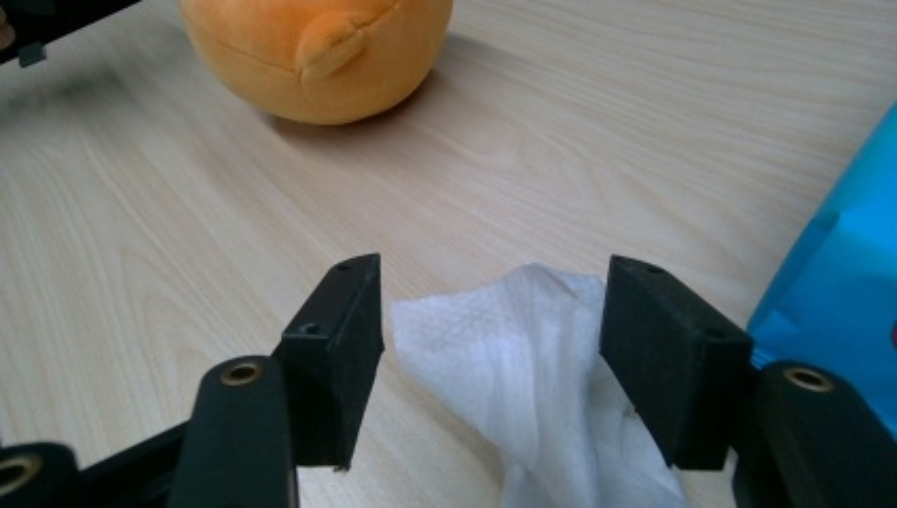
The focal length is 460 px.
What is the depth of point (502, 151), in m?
0.23
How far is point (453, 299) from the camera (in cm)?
15.8
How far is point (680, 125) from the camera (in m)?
0.22
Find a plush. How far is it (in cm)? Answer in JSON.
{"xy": [324, 60], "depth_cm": 20.1}
